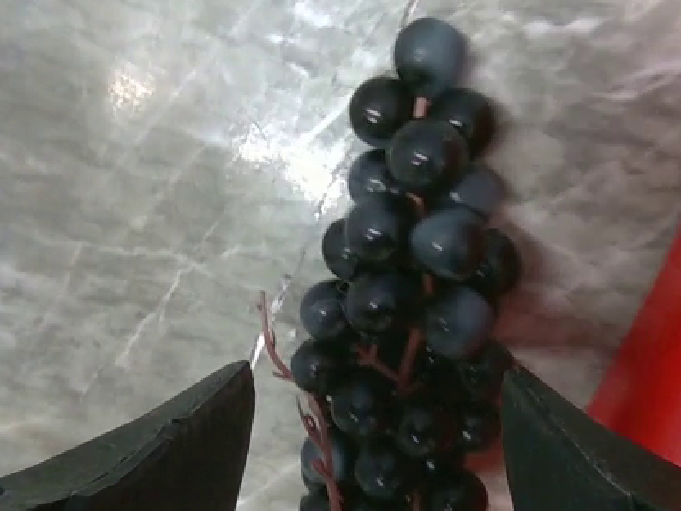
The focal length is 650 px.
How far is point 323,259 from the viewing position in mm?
199

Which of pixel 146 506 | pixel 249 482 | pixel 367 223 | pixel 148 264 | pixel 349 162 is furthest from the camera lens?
pixel 249 482

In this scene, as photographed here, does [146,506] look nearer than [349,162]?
Yes

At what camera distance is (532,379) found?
0.13 metres

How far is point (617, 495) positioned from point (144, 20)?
171 millimetres

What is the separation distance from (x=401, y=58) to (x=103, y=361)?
0.483 ft

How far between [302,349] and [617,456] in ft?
0.37

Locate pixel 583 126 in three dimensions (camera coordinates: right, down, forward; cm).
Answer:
(6.5, -3.4, 17.0)

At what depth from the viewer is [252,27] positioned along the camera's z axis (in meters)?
0.18

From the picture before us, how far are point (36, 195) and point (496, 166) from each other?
143mm

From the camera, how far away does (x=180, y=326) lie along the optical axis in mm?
219

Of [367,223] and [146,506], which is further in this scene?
[367,223]

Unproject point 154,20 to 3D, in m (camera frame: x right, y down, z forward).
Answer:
(-0.050, -0.064, 0.185)

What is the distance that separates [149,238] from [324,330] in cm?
6.8

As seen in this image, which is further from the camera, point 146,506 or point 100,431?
point 100,431

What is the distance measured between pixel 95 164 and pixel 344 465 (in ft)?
0.39

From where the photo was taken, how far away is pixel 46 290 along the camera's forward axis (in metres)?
0.23

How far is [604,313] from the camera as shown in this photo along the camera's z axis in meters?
0.18

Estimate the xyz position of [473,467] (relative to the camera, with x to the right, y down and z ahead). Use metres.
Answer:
(0.046, 0.073, 0.213)

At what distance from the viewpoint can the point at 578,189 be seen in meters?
0.17

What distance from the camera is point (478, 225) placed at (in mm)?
150

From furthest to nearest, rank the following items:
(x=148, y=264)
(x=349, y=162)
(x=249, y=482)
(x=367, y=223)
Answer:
(x=249, y=482) > (x=148, y=264) > (x=349, y=162) > (x=367, y=223)

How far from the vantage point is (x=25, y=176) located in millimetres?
211
